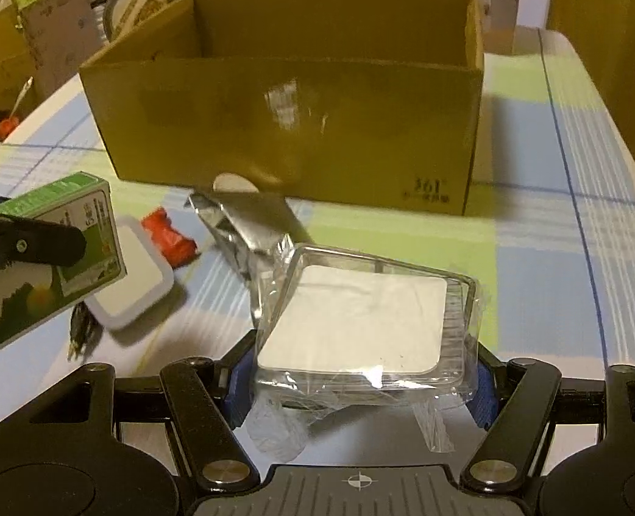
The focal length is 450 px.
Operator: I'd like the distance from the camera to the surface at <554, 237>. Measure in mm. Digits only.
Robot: 331
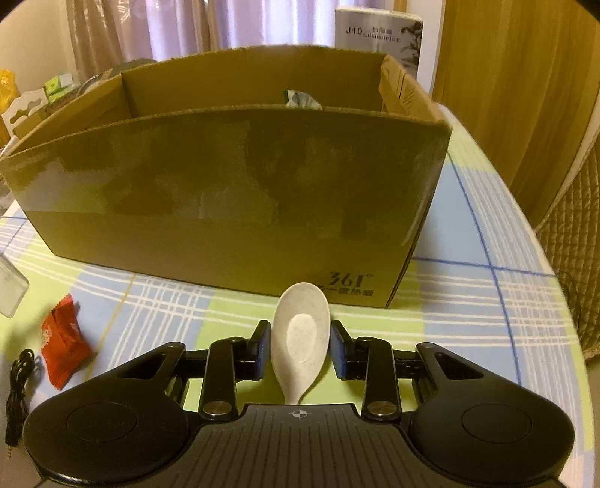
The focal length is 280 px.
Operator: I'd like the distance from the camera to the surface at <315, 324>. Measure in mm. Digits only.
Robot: 143
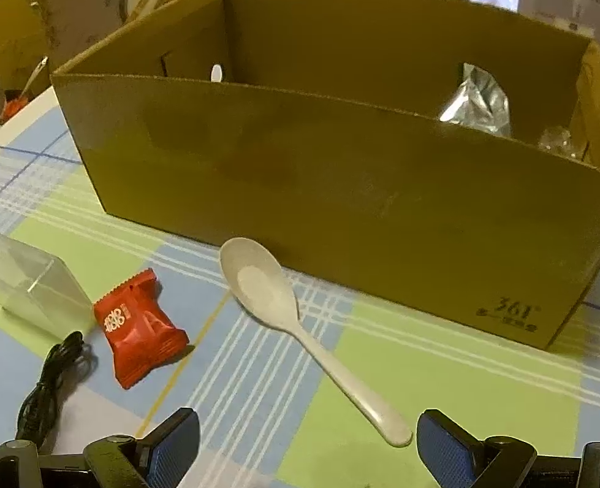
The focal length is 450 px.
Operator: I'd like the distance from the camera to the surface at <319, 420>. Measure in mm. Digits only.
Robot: 224
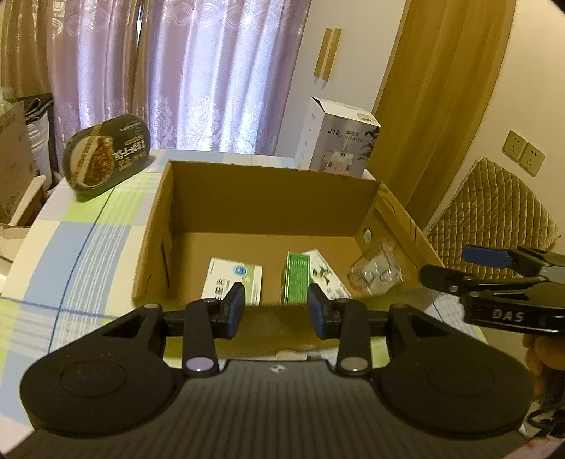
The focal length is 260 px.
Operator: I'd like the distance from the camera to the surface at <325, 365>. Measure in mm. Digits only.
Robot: 60
